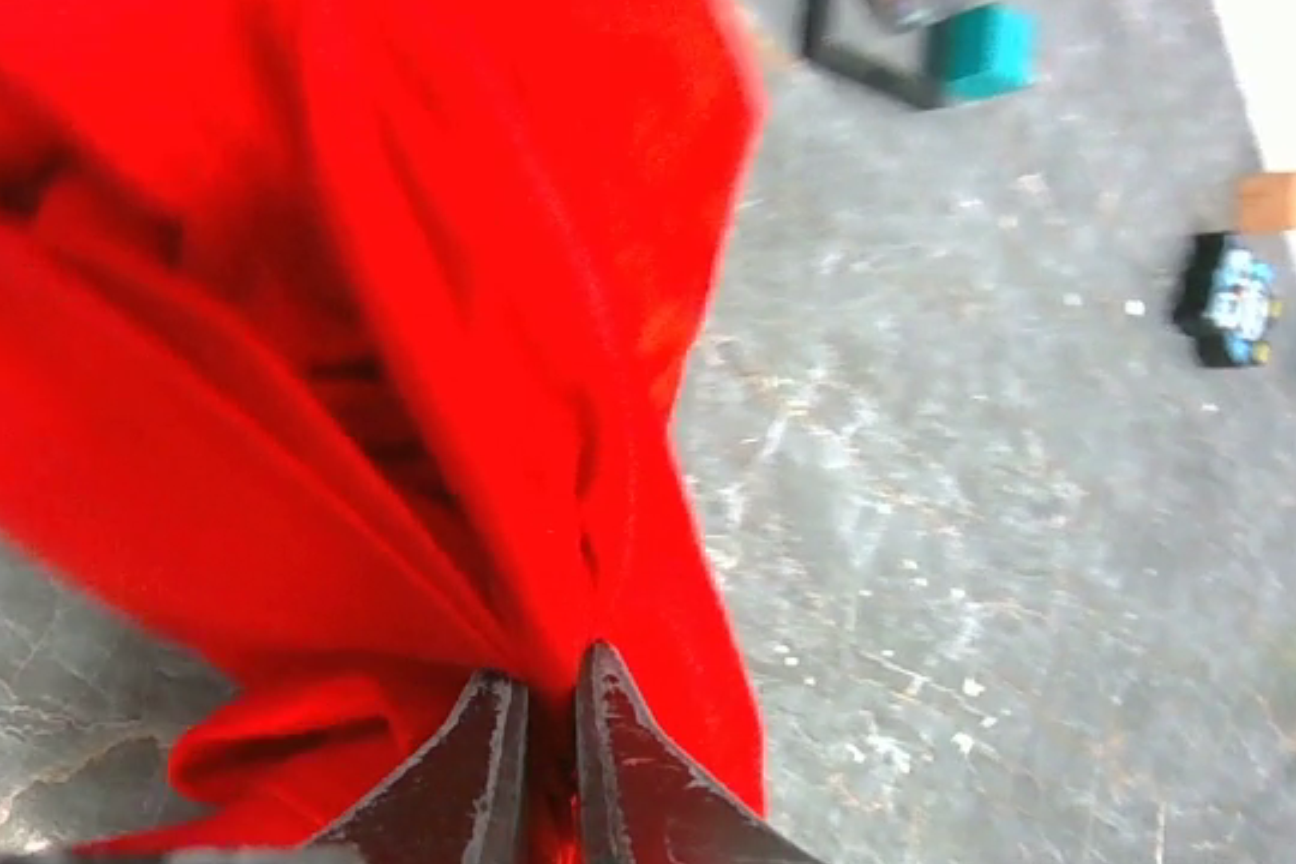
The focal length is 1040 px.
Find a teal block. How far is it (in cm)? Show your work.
Pixel: (980, 42)
Edge pixels: (926, 63), (1034, 41)
Apparent span = √((1034 - 926)² + (63 - 41)²) = 110 px
Actual span ≈ 4.0 cm
Distance = focal length · actual span / apparent span = 1040 · 4.0 / 110 = 37.8 cm
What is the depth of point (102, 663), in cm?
24.5
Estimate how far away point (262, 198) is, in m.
0.188
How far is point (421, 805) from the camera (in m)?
0.088
